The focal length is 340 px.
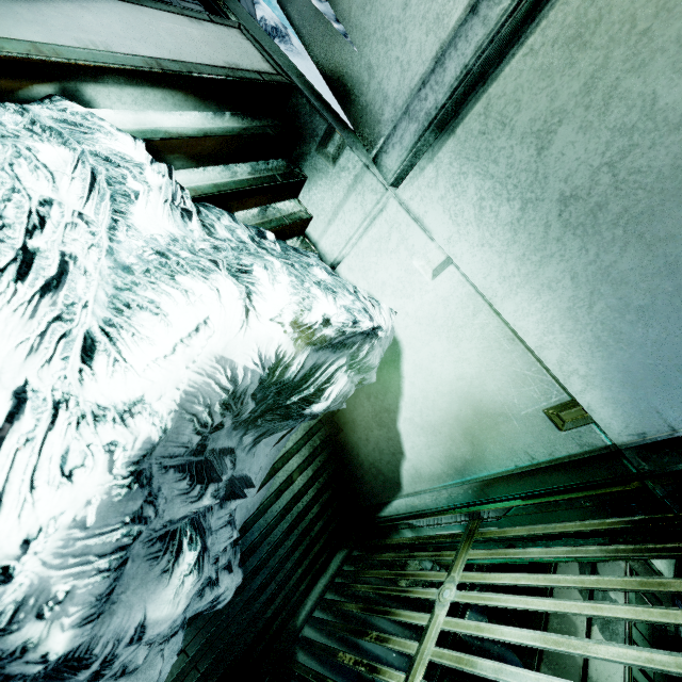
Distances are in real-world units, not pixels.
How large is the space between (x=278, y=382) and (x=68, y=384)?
574mm

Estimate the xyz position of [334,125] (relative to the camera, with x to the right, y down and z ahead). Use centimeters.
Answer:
(-4, -109, 173)

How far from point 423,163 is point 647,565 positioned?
304 inches

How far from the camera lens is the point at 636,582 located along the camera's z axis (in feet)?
4.45

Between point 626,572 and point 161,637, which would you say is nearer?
point 161,637

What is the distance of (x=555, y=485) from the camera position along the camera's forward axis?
74.1 inches

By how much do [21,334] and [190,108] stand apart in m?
1.33

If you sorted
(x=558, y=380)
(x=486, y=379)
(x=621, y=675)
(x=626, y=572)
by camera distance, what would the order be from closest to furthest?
(x=558, y=380) < (x=486, y=379) < (x=621, y=675) < (x=626, y=572)

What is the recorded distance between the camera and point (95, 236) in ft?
2.64

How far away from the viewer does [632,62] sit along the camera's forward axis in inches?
41.6

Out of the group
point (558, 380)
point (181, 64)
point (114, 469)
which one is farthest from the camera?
point (558, 380)

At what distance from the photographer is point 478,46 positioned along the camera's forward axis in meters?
1.27

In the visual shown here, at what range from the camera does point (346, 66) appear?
70.2 inches

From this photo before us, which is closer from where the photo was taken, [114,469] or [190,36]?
[114,469]

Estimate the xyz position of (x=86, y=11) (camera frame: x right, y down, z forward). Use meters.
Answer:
(-0.88, -1.14, 1.18)

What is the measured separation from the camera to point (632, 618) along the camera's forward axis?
4.16 ft

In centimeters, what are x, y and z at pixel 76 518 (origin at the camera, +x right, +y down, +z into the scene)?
(-38, 26, 49)

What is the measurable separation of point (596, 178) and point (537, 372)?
0.86 metres

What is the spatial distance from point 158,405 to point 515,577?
200cm

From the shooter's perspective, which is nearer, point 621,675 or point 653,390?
point 653,390

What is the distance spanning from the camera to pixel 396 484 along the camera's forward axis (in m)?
2.73

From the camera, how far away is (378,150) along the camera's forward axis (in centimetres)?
171

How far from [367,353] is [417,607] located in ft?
11.4
